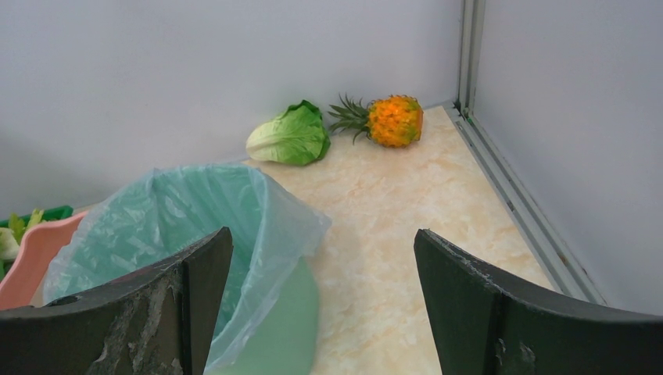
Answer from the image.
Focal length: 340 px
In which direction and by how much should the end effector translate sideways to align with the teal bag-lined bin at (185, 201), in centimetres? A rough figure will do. 18cm to the left
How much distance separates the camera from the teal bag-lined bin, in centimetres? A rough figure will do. 41cm
